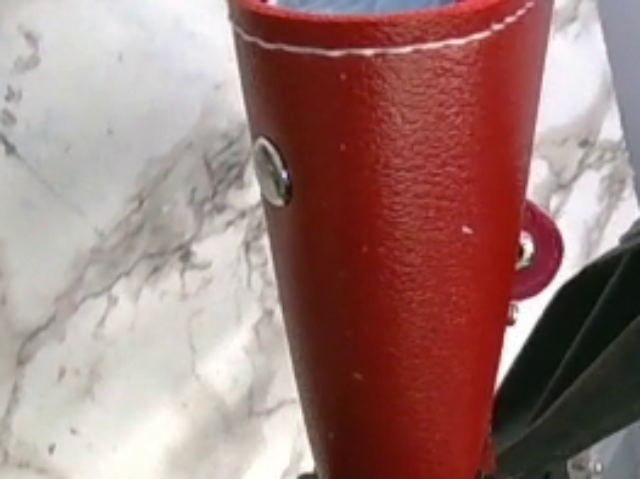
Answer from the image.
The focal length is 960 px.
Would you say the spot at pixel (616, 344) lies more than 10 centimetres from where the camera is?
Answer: yes
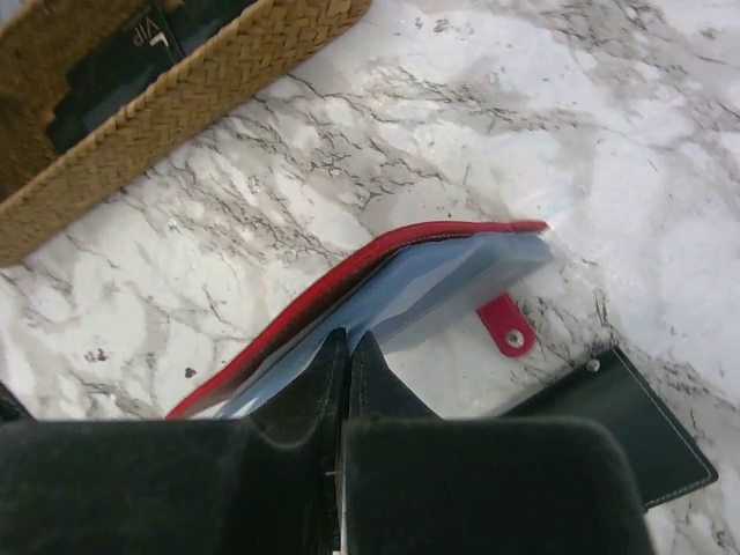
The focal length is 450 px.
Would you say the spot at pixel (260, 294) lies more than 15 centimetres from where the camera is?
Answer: yes
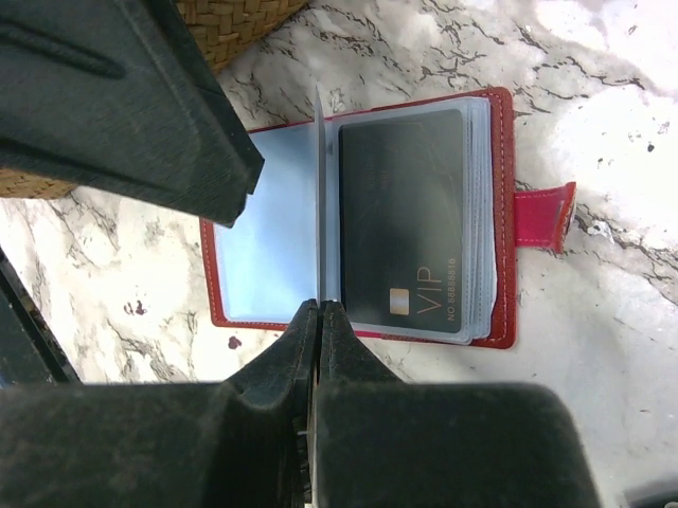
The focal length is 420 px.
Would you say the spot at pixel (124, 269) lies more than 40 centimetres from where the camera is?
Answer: no
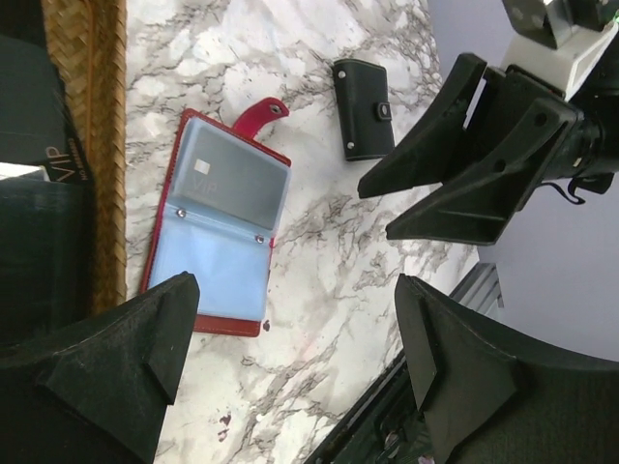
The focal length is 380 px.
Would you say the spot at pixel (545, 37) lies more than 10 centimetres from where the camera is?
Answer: yes
